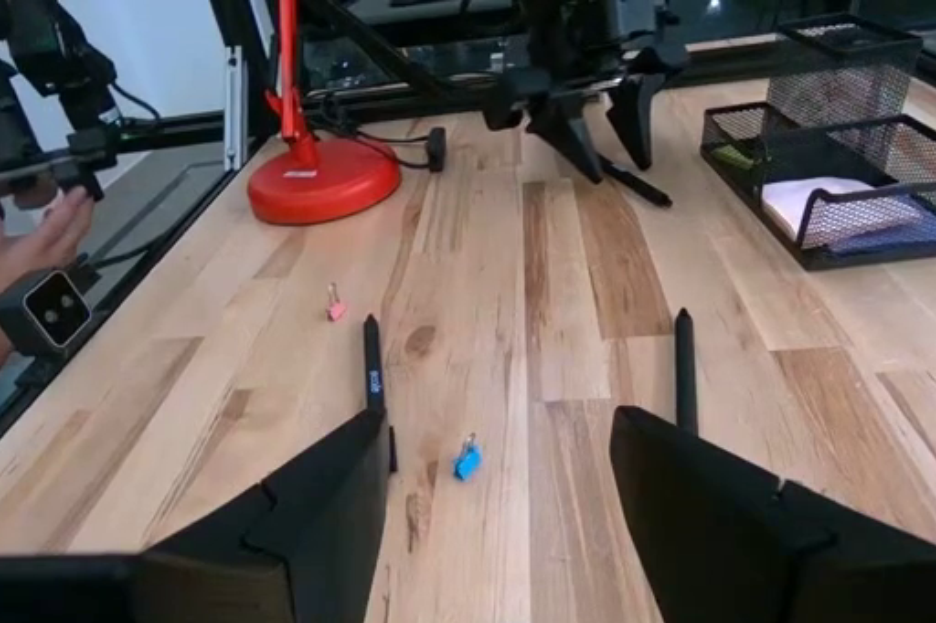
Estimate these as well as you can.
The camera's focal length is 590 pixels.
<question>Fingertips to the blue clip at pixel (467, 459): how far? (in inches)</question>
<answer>7.3 inches</answer>
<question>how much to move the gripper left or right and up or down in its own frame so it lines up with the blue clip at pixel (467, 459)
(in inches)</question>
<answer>left: 0.3 inches and down: 4.1 inches</answer>
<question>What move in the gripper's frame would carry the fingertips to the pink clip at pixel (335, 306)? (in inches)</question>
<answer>left: 3.8 inches, down: 3.0 inches and forward: 11.8 inches</answer>
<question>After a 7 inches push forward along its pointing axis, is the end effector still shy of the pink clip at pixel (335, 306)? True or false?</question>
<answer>true</answer>
